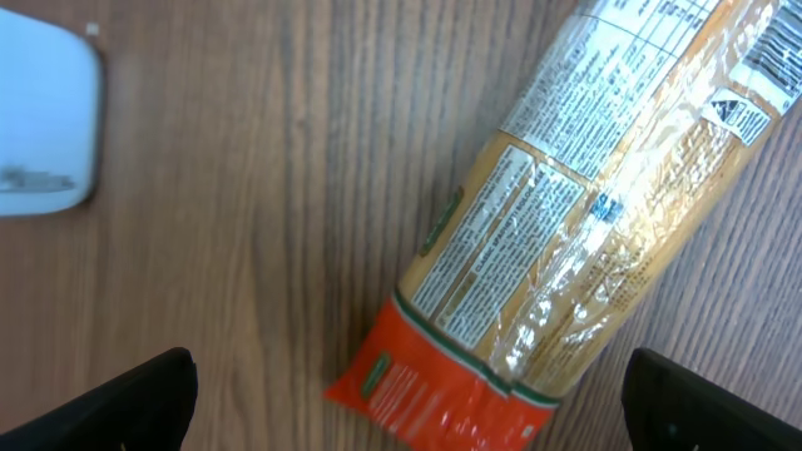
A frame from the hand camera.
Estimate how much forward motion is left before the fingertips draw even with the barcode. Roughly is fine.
~70 millimeters

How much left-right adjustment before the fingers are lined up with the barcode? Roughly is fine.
Right by 119 millimeters

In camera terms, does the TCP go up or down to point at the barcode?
Up

